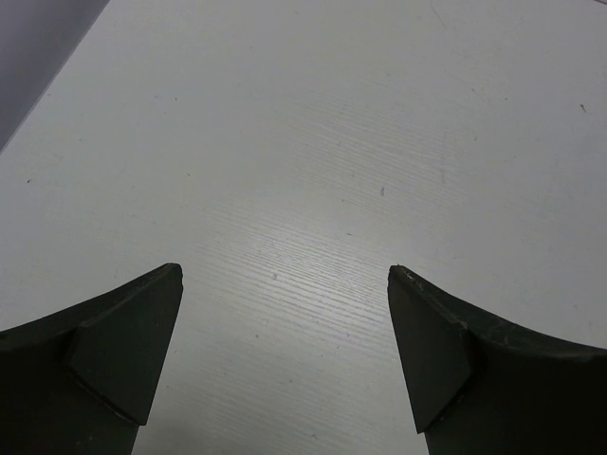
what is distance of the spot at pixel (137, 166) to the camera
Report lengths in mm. 326 millimeters from the camera.
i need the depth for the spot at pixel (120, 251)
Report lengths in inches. It's 11.9 inches away.
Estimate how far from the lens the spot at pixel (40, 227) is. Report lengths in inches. 11.9 inches from the camera.
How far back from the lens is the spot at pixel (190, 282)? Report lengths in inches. Depth: 11.8 inches.
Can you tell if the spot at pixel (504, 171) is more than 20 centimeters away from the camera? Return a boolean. true
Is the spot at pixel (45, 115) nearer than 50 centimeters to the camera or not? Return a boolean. true
